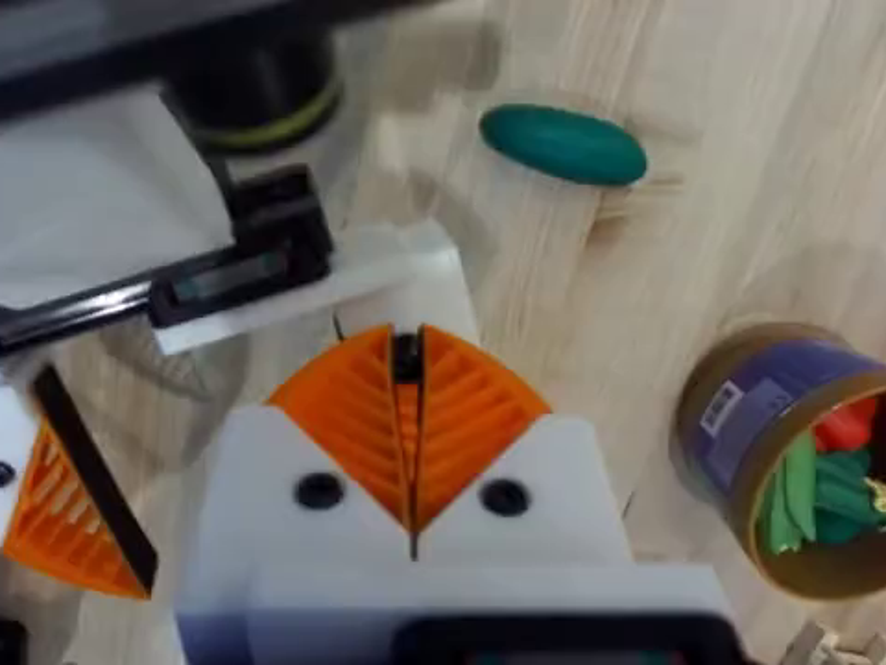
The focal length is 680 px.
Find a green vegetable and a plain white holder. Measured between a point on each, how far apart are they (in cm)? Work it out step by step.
Green vegetable: at (563, 143), depth ~ 33.7 cm
Plain white holder: at (397, 278), depth ~ 19.1 cm
Difference in the image plane ~ 11.3 cm
Depth difference = 33.7 - 19.1 = 14.6 cm
Total distance = sqrt(difference in the image plane**2 + depth difference**2) = sqrt(11.3**2 + 14.6**2) = 18.5 cm
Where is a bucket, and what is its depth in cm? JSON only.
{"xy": [794, 460], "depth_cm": 35.9}
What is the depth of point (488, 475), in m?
0.156
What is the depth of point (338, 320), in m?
0.203
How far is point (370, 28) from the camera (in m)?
0.334
